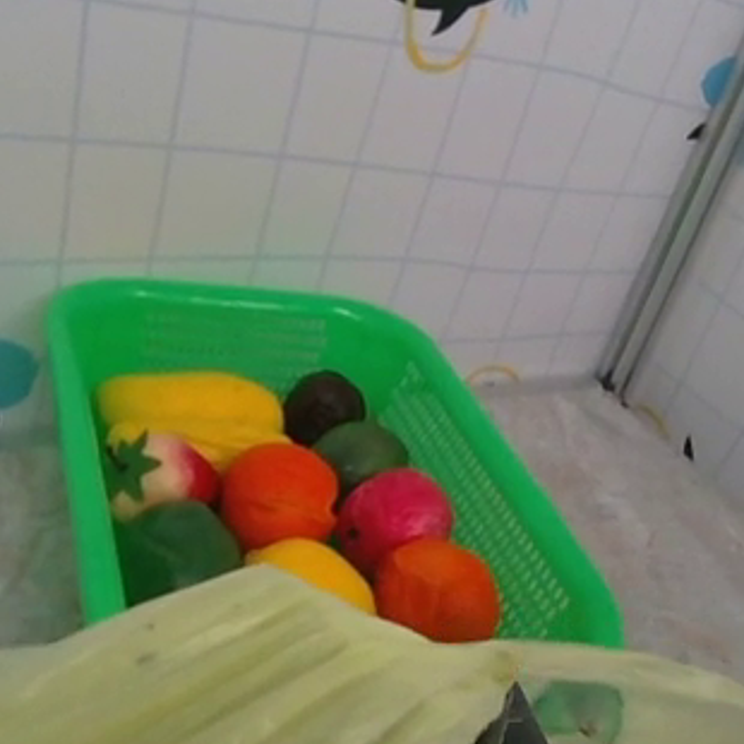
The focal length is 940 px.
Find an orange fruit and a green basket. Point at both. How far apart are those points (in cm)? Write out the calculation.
Orange fruit: at (438, 589), depth ≈ 51.0 cm
Green basket: at (106, 325), depth ≈ 61.9 cm
Difference in the image plane ≈ 26.7 cm
Depth difference = 61.9 − 51.0 = 10.9 cm
Distance = √(difference in the image plane² + depth difference²) = √(26.7² + 10.9²) = 28.8 cm
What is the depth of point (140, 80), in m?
0.565
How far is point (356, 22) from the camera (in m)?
0.625
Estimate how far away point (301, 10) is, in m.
0.599
